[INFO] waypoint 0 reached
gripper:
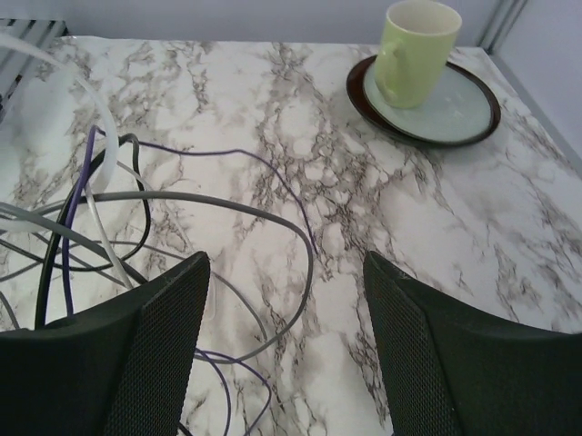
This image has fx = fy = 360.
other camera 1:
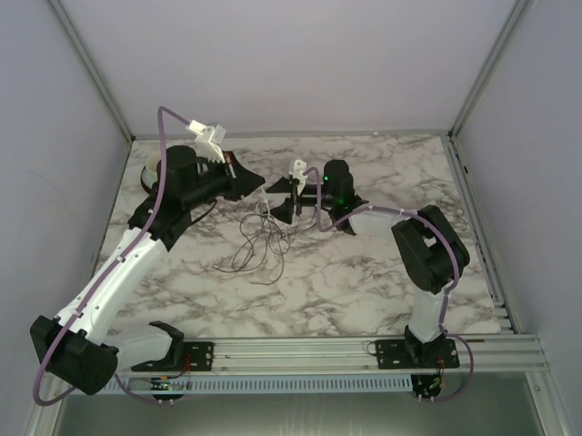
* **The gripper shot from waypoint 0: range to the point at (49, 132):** 41.9 centimeters
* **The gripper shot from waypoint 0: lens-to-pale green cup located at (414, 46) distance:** 38.2 centimeters
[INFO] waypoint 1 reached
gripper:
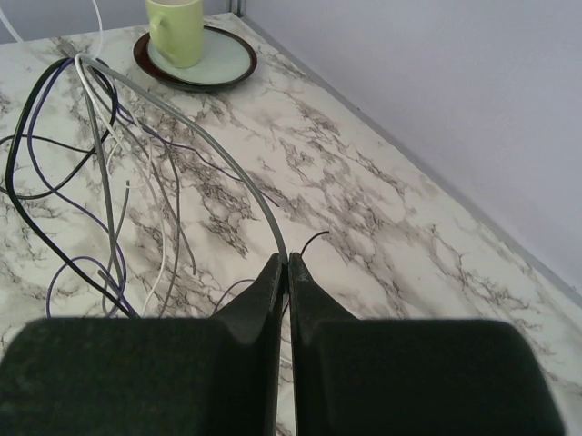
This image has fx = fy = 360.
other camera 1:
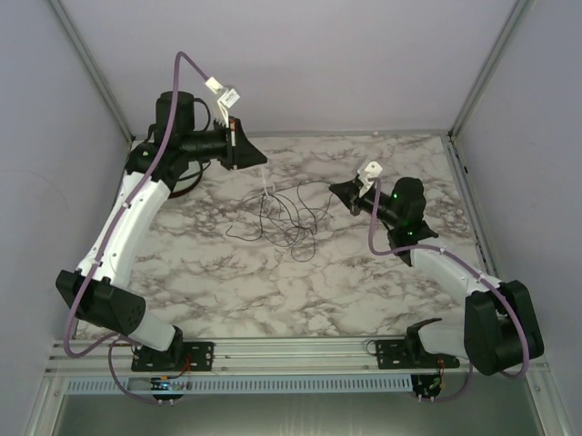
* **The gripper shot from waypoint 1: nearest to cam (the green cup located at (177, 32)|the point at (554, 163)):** the point at (554, 163)
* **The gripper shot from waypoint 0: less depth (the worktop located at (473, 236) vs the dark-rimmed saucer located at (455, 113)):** the worktop
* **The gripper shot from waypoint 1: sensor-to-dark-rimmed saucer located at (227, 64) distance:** 61.2 centimeters
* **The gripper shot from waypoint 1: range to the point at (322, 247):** 43.5 centimeters
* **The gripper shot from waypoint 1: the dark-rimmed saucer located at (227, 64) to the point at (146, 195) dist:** 30.3 centimeters
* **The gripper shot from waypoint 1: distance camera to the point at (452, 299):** 42.1 centimeters
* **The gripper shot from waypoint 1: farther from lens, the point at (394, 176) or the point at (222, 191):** the point at (394, 176)
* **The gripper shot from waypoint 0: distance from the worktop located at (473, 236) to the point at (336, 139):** 19.5 centimeters
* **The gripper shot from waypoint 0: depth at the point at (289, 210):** 37.5 centimeters
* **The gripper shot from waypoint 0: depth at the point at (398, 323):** 8.6 centimeters
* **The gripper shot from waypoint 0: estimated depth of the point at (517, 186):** 42.4 centimeters
